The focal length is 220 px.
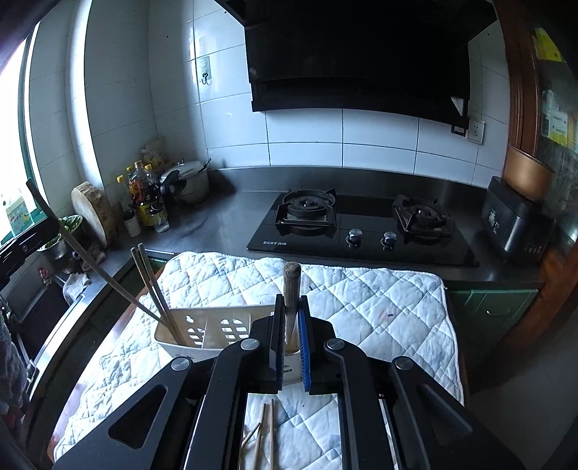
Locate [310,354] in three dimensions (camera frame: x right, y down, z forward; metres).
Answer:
(0.009, 0.041, 0.078)

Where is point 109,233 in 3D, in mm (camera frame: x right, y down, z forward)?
(-717, -51, 682)

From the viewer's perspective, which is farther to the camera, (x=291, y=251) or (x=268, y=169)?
(x=268, y=169)

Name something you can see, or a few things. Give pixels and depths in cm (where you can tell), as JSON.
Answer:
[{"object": "round wooden board", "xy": [96, 213]}, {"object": "mat", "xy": [379, 307], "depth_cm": 42.9}, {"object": "pot", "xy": [188, 181], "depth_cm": 89.8}, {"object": "black appliance", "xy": [513, 224]}, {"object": "steel counter", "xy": [224, 213], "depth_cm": 88.9}, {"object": "black gas hob", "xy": [361, 224]}]

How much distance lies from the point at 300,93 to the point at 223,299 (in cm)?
77.9

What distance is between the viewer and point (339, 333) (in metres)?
0.391

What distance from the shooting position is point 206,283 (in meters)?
0.528

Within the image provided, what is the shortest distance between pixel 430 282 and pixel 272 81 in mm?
885

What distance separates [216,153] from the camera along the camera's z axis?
1.015 meters

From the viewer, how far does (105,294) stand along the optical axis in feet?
1.843

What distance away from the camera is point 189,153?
1040 mm

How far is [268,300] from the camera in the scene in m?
0.476

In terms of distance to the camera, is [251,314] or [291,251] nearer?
[251,314]

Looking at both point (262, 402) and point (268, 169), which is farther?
point (268, 169)

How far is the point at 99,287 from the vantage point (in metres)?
0.555

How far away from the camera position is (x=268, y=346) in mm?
84

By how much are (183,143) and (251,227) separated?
0.687m

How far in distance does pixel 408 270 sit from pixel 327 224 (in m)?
0.317
